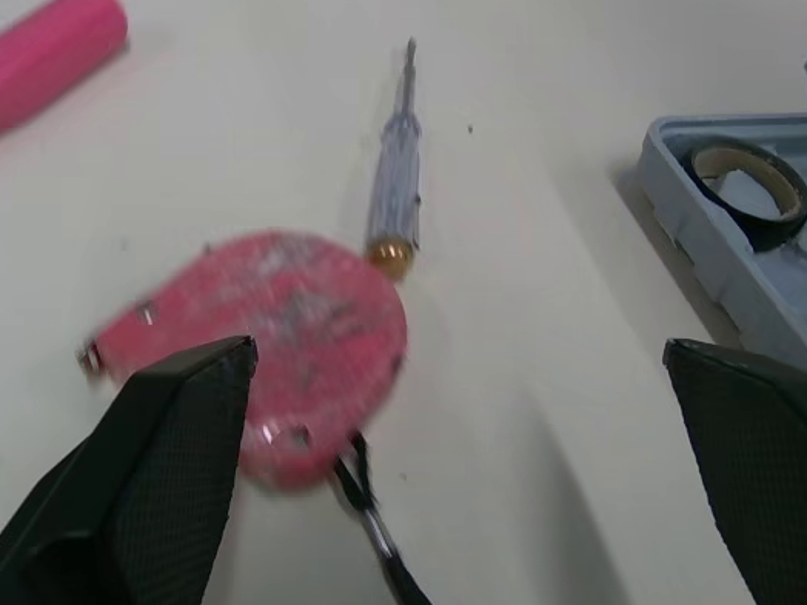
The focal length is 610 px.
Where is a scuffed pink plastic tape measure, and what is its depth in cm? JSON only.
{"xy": [325, 322], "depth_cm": 13.2}
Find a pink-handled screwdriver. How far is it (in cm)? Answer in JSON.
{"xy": [17, 73], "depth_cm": 17.9}
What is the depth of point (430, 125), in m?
0.205
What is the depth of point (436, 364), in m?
0.145
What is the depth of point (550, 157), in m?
0.202
